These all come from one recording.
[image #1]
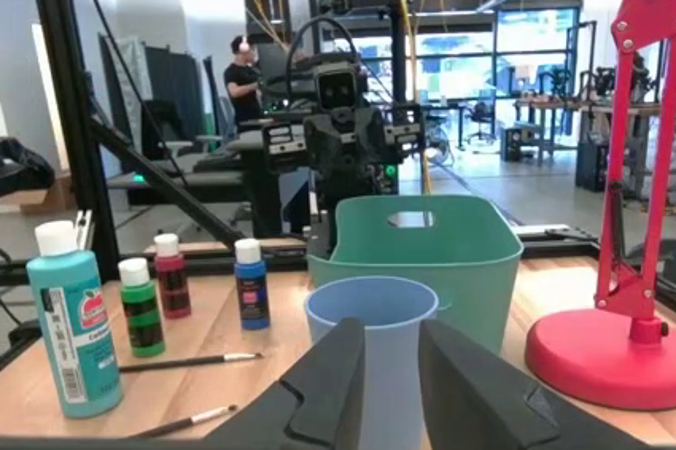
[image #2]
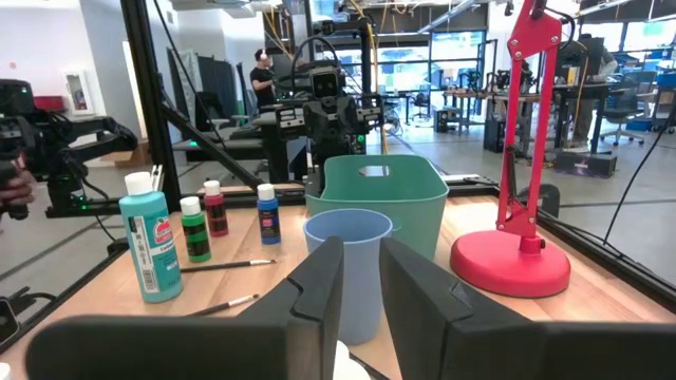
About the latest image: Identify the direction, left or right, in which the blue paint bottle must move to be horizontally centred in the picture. Right.
